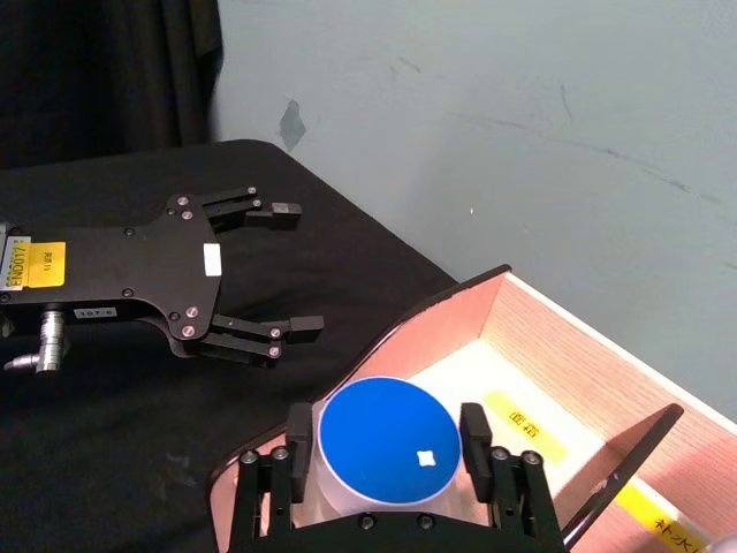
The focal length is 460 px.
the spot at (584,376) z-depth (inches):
9.5
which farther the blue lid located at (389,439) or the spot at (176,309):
spot at (176,309)
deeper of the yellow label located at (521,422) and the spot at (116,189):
spot at (116,189)
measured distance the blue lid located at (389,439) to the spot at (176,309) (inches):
5.1
